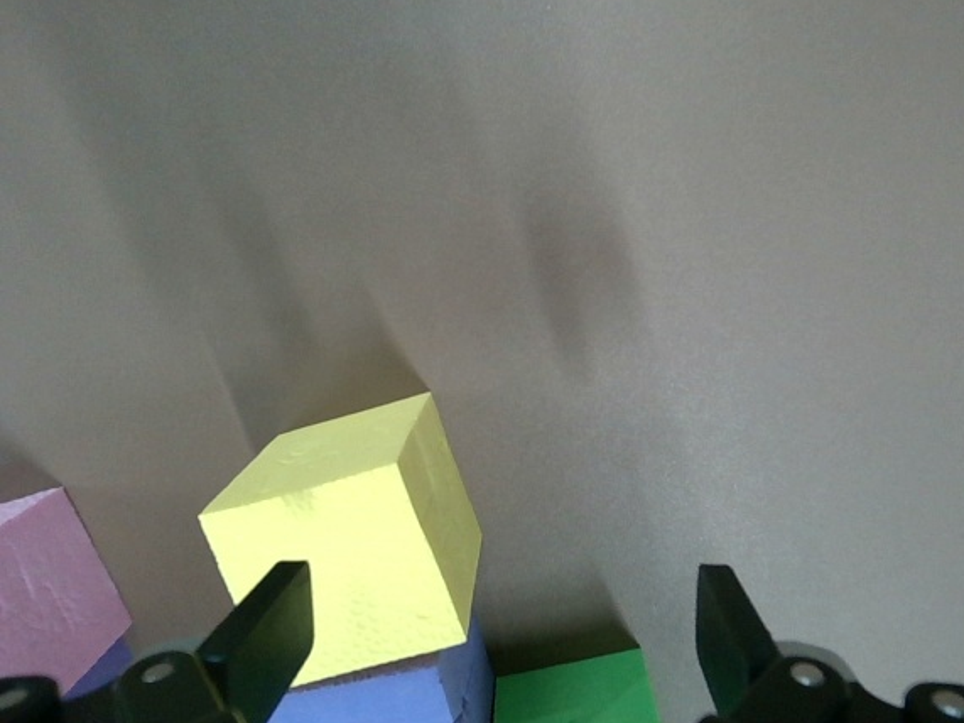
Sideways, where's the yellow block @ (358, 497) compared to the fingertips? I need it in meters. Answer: About 0.040 meters left.
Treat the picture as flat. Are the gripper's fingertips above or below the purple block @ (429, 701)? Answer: The gripper's fingertips appear above the purple block @ (429, 701) in the picture.
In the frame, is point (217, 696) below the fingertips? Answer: Yes.
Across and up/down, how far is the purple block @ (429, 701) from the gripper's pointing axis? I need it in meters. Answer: Go 0.024 meters left and 0.044 meters down.
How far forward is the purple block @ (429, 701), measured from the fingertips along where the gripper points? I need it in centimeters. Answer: The purple block @ (429, 701): 2.6 centimeters.
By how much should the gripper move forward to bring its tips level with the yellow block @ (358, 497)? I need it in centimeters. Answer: Around 1.4 centimeters to go.
